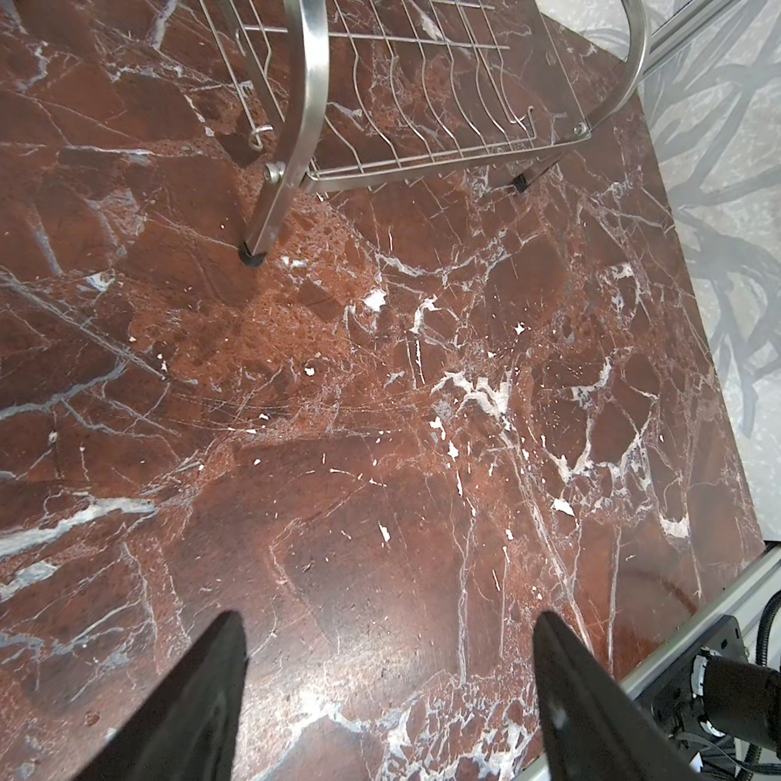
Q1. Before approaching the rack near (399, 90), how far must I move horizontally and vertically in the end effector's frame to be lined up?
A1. right: 0.4 in, up: 5.3 in

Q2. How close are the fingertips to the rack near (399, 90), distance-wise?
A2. 16.7 in

